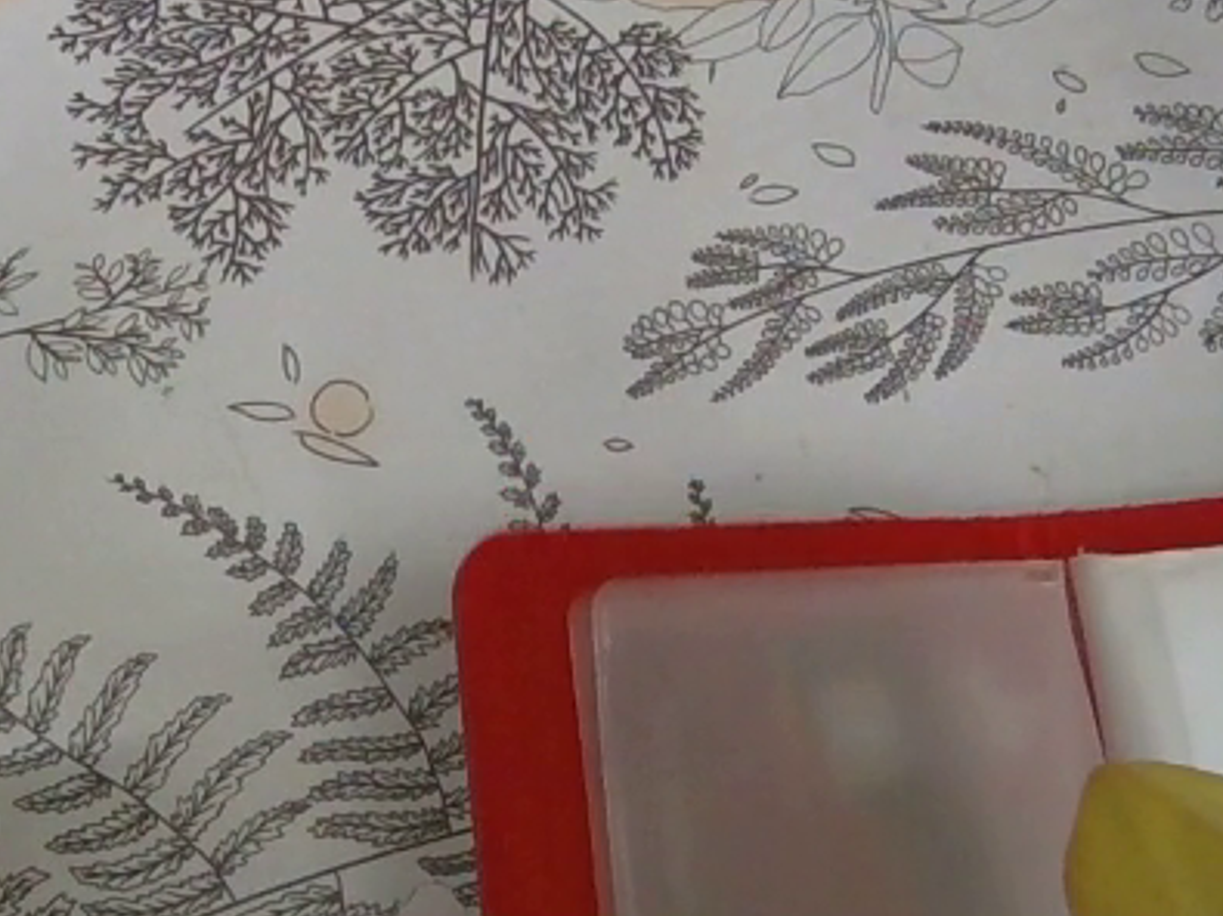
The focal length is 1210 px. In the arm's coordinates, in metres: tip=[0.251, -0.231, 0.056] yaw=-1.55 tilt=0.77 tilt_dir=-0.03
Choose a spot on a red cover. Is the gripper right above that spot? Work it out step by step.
Red cover: at (518, 586)
Where the gripper would land: (449, 824)
Gap right in the image ≈ 0.009 m
Gap up in the image ≈ 0.025 m
Image right, in the arm's axes = (cos(yaw), sin(yaw)) = (cos(-1.55), sin(-1.55)) = (0.021, -1.000)
Image up, in the arm's axes = (-sin(yaw), cos(yaw)) = (1.000, 0.021)
Move = gap right × image right + gap up × image up = 0.009 × (0.021, -1.000) + 0.025 × (1.000, 0.021) = (0.025, -0.008) m
New position = tip + move = (0.251, -0.231) + (0.025, -0.008) = (0.276, -0.239) m
Distance to move = √(0.025² + (-0.008)²) = 0.026 m
Lined up (within 0.02 m)? 0.026 ≥ 0.02, so no
